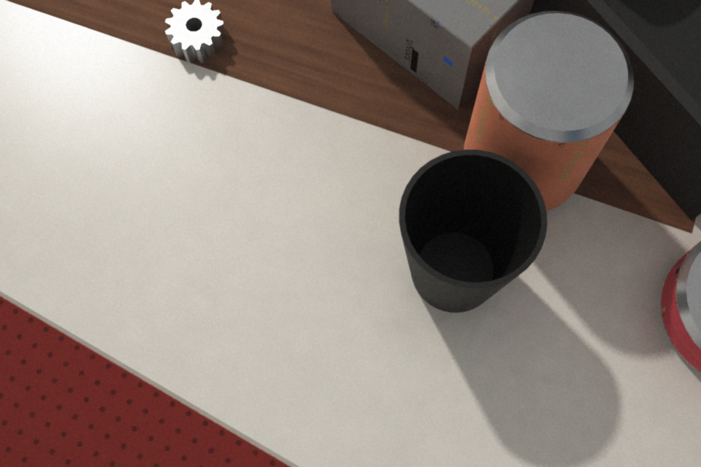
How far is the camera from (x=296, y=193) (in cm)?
53.4

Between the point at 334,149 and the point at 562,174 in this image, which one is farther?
the point at 334,149

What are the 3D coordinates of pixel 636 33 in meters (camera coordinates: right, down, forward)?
(0.184, -0.129, 0.563)

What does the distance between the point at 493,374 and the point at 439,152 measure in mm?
140

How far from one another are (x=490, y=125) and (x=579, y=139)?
0.159 ft

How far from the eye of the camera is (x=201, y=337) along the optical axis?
19.91 inches

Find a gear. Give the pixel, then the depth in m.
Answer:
[196,31], 0.552 m

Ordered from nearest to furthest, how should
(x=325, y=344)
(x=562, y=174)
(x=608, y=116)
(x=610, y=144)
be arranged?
(x=608, y=116) → (x=562, y=174) → (x=325, y=344) → (x=610, y=144)

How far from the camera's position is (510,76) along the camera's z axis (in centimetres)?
43.4

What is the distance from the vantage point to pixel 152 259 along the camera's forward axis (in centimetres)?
52.1

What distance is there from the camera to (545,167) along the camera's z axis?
456mm

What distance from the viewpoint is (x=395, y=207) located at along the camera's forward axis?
0.530 meters

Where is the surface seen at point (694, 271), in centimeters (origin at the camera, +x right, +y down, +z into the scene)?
(18.8, 2.1, 47.8)

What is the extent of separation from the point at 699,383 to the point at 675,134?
141 millimetres

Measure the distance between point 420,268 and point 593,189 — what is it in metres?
0.162

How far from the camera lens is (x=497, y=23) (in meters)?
0.487

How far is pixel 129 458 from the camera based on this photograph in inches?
46.32
